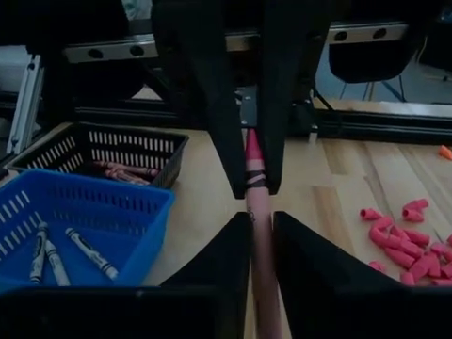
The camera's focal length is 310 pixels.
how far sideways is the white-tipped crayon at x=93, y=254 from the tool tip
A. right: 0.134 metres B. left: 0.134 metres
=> B.
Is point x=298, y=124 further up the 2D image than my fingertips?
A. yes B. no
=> A.
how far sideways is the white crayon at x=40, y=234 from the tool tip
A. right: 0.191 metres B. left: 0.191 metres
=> B.
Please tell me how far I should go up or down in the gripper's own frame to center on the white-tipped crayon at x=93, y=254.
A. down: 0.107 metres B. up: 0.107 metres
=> A.
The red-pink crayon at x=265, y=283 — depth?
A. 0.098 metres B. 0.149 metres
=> A.
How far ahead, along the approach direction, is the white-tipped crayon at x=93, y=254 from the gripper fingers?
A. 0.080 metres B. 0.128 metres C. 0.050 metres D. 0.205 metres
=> B.
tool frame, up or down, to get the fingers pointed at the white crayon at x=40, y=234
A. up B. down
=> B.
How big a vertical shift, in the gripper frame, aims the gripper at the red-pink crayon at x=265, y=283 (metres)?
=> down: 0.013 metres
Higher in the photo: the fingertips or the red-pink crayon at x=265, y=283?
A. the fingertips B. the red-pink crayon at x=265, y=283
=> A.
